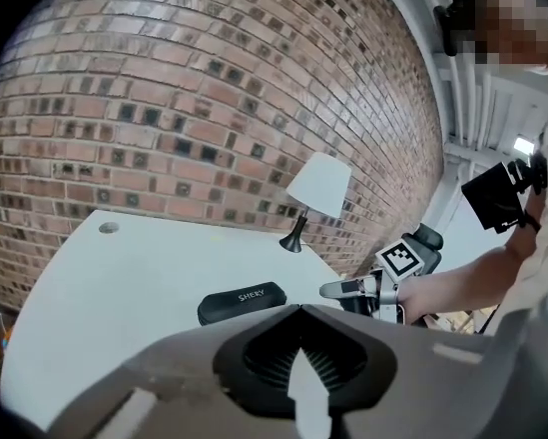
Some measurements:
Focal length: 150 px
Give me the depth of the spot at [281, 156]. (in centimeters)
Close to 52.7 cm.
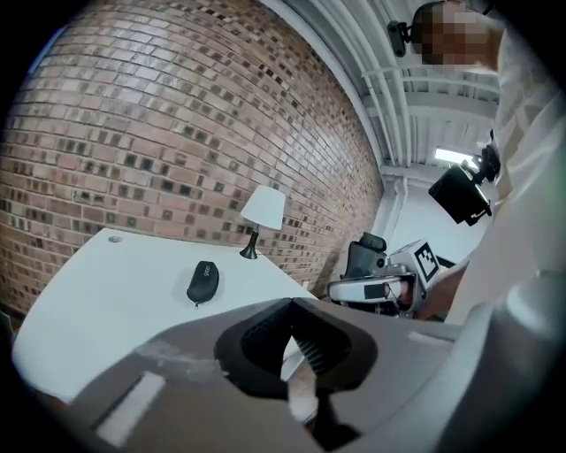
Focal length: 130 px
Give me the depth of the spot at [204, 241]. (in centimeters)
Close to 61.1 cm.
